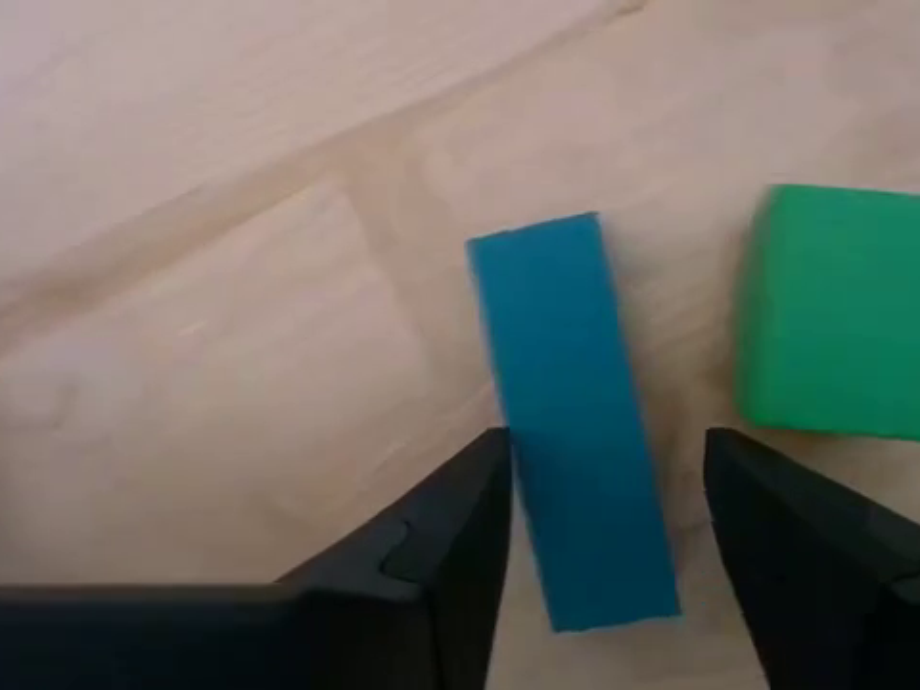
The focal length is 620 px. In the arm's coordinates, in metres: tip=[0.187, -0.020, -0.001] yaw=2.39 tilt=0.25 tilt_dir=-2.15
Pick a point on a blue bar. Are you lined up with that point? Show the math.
Blue bar: at (570, 411)
Going straight down, the gripper lands at: (602, 459)
Gap right in the picture ≈ -0.006 m
Gap up in the picture ≈ 0.009 m
Picture right, in the arm's axes = (cos(yaw), sin(yaw)) = (cos(2.39), sin(2.39)) = (-0.731, 0.683)
Picture up, in the arm's axes = (-sin(yaw), cos(yaw)) = (-0.683, -0.731)
Move = gap right · picture right + gap up · picture up = -0.006 · (-0.731, 0.683) + 0.009 · (-0.683, -0.731) = (-0.002, -0.011) m
New position = tip + move = (0.187, -0.020) + (-0.002, -0.011) = (0.185, -0.031) m
Length of the move = √((-0.002)² + (-0.011)²) = 0.011 m
Lined up (within 0.02 m)? 0.011 < 0.02, so yes
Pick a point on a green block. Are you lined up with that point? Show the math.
Green block: at (848, 309)
Going straight down, the gripper lands at: (602, 459)
Gap right in the picture ≈ 0.038 m
Gap up in the picture ≈ 0.027 m
Picture right, in the arm's axes = (cos(yaw), sin(yaw)) = (cos(2.39), sin(2.39)) = (-0.731, 0.683)
Picture up, in the arm's axes = (-sin(yaw), cos(yaw)) = (-0.683, -0.731)
Move = gap right · picture right + gap up · picture up = 0.038 · (-0.731, 0.683) + 0.027 · (-0.683, -0.731) = (-0.046, 0.006) m
New position = tip + move = (0.187, -0.020) + (-0.046, 0.006) = (0.141, -0.014) m
Length of the move = √((-0.046)² + 0.006²) = 0.046 m
Lined up (within 0.02 m)? 0.046 ≥ 0.02, so no
